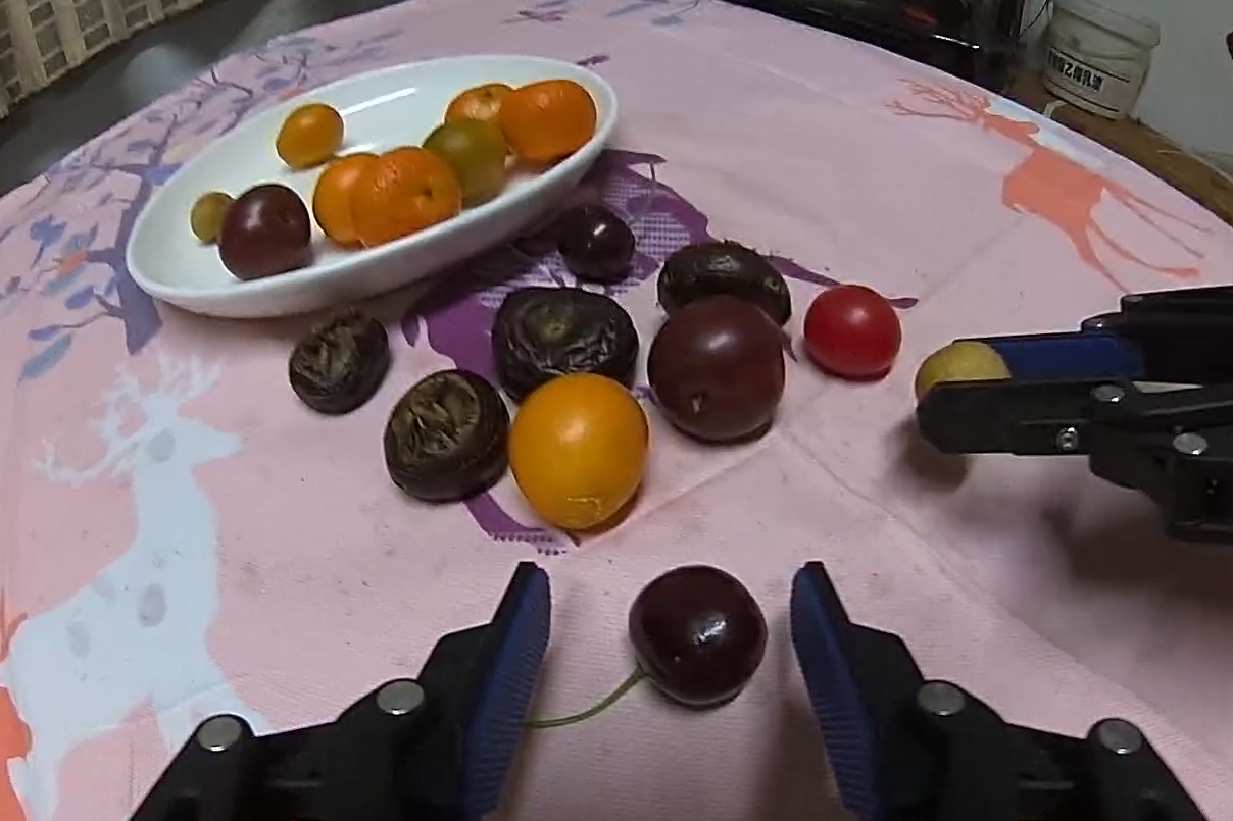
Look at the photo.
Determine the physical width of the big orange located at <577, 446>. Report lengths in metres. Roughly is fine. Best guess: 0.04 m.
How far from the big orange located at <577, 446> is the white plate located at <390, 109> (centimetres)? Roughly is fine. It comes to 31 cm.
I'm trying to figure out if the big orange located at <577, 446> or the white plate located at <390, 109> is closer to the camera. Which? The big orange is in front.
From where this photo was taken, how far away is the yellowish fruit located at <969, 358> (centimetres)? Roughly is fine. Roughly 15 cm from the viewpoint.
